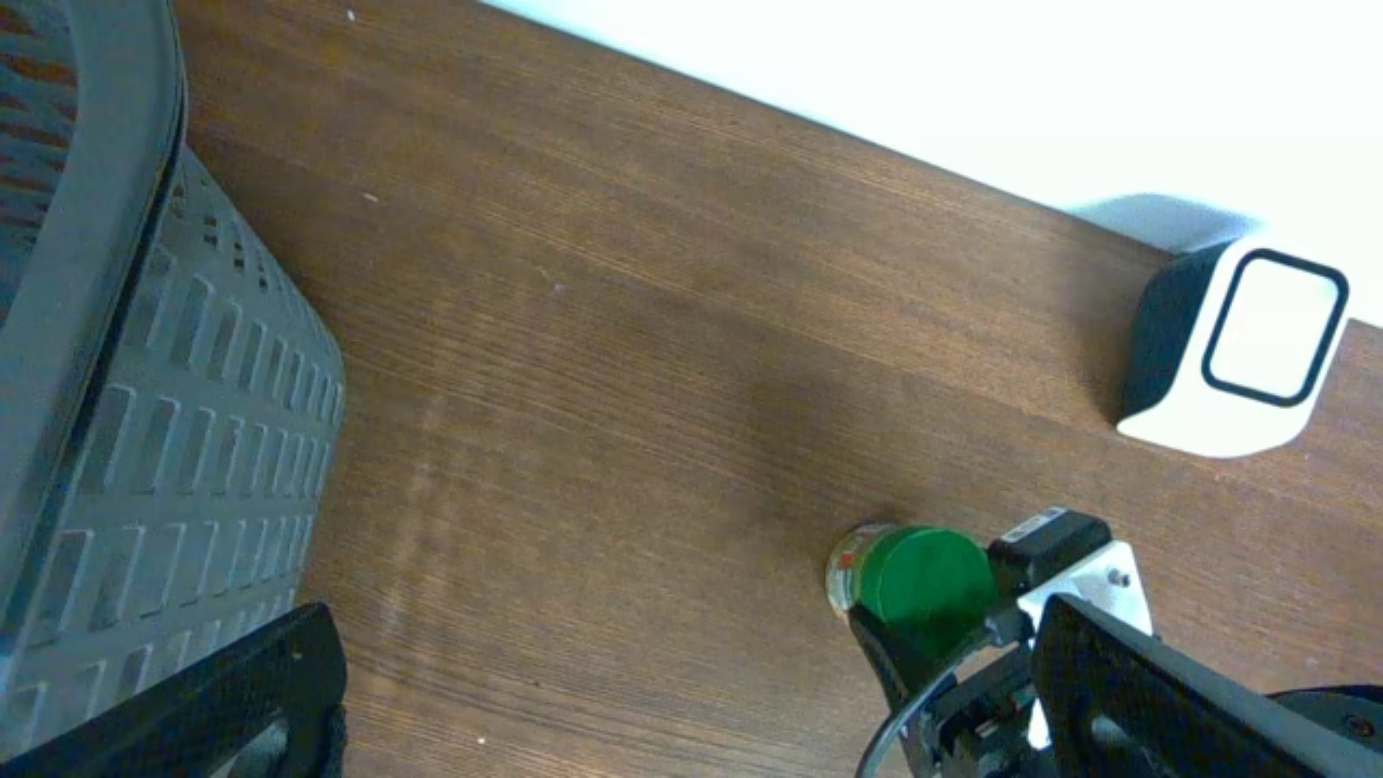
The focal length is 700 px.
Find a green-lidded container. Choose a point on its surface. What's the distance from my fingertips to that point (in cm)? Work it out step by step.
Where the fingertips would meet: at (686, 638), depth ≈ 9.5 cm
Green-lidded container: at (910, 571), depth ≈ 34.7 cm
Forward = object depth - fingertip depth = 34.7 - 9.5 = 25.2 cm
Right of the fingertips ≈ 10.9 cm
Down from the fingertips ≈ 5.6 cm
Total distance = √(forward² + right² + down²) = √(25.2² + 10.9² + 5.6²) = 28.0 cm
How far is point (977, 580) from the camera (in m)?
0.350
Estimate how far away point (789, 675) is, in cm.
41.2
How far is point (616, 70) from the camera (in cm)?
46.4
